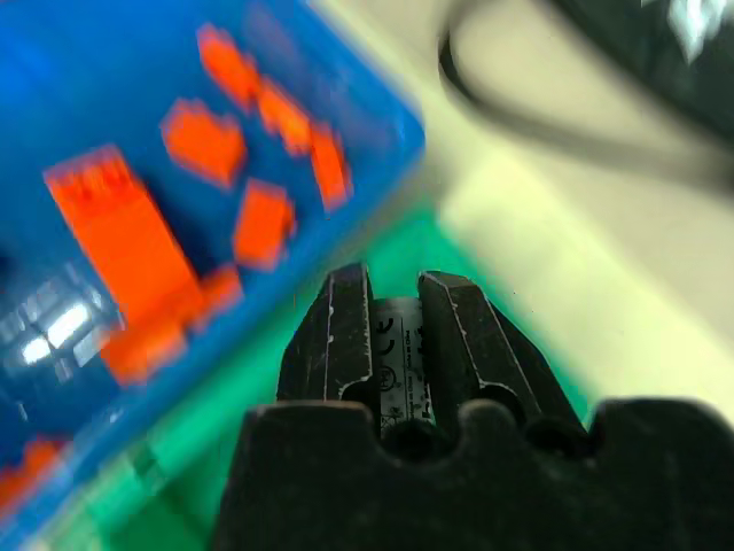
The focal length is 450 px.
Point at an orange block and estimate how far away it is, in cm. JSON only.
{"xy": [204, 142], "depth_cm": 21.0}
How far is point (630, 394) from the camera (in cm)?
24.1
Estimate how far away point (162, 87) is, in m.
0.217
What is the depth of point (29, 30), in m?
0.211
